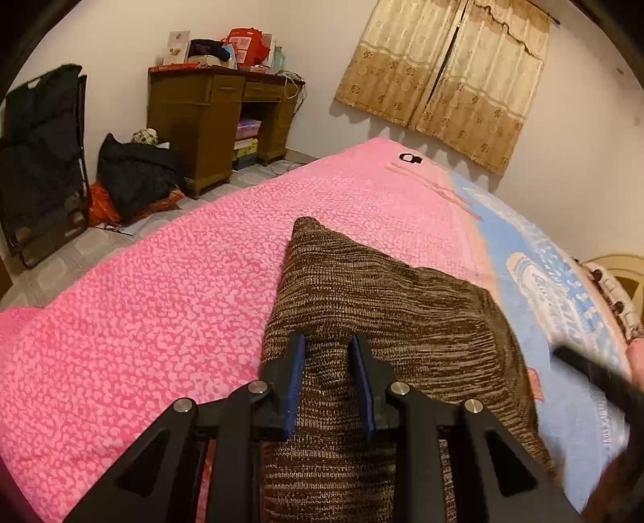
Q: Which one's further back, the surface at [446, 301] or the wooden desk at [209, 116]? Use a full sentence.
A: Between the surface at [446, 301] and the wooden desk at [209, 116], the object deeper in the scene is the wooden desk at [209, 116].
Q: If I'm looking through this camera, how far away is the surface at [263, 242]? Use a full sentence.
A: The depth of the surface at [263, 242] is 19.0cm.
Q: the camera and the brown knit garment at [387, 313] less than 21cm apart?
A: yes
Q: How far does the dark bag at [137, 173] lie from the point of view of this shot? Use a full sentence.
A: The z-distance from the camera to the dark bag at [137, 173] is 90.1cm.
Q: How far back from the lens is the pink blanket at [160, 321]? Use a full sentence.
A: From the lens, the pink blanket at [160, 321] is about 11.4cm away.
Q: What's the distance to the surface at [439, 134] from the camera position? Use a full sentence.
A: The estimated depth of the surface at [439, 134] from the camera is 152.0cm.
